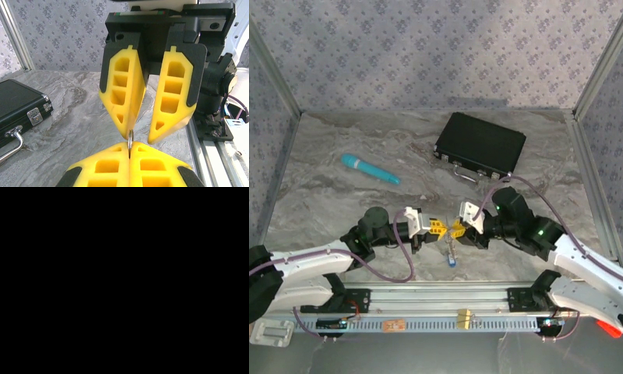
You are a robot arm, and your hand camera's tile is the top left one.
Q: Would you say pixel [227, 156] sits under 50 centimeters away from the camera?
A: yes
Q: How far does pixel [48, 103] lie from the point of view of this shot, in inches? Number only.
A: 15.2
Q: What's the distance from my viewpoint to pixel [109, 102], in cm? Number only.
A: 10.9
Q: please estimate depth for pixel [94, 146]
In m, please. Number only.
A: 0.323
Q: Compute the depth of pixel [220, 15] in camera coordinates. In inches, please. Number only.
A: 4.2
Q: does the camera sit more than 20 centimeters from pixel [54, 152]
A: yes
